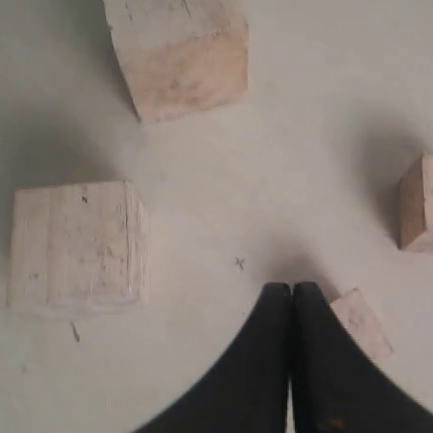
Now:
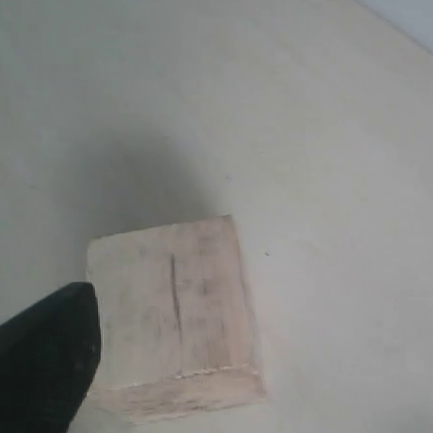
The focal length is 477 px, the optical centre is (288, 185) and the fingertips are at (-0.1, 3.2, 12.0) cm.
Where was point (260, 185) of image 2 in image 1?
out of view
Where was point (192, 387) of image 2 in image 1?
[199, 59]
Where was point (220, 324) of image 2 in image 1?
[218, 2]
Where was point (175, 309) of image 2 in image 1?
out of view
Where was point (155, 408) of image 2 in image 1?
[166, 92]
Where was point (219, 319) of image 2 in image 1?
out of view
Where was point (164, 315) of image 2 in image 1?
out of view
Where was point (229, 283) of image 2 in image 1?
out of view
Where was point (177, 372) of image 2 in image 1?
[192, 32]
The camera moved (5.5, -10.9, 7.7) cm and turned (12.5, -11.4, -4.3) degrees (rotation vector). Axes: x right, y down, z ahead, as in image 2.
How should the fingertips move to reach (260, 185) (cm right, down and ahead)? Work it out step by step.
Match in image 1: out of view, so can't triangulate
Depth by eye ≈ 35.8 cm
Right of the camera = (x - centre x) · depth / focal length = (260 - 288) · 35.8 / 477 = -2.1 cm
Down from the camera = (y - centre y) · depth / focal length = (185 - 185) · 35.8 / 477 = 0.0 cm
Offset = (right, down, depth) - fingertips = (-2.1, 0.0, 35.8) - (-0.1, 3.2, 12.0) = (-2.0, -3.2, 23.8) cm
Would closing now pinch that exact spot? no
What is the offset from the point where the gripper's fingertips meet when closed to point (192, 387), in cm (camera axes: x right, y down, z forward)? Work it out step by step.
Match in image 1: (199, 59)
Lens distortion: small
Corrected for the turn = (199, 59) rotated by (-12.5, 11.4, 4.3) degrees = (302, 165)
Parallax in y = 165 - 387 = -222 px
Pixels from centre = 165 - 185 = -20 px
Depth = (focal length · move down - pixels from centre · move ahead) / parallax = (477 · (-10.9) - (-20) · 7.7) / (-222) = (-5199.3 - (-154)) / (-222) = -5045.3 / (-222) = 22.7 cm
Right of the camera = (x - centre x) · depth / focal length = (192 - 288) · 22.7 / 477 = -4.6 cm
Down from the camera = (y - centre y) · depth / focal length = (387 - 185) · 22.7 / 477 = 9.6 cm
Offset = (right, down, depth) - fingertips = (-4.6, 9.6, 22.7) - (-0.1, 3.2, 12.0) = (-4.5, 6.4, 10.7) cm
Would closing now pinch that exact spot? no
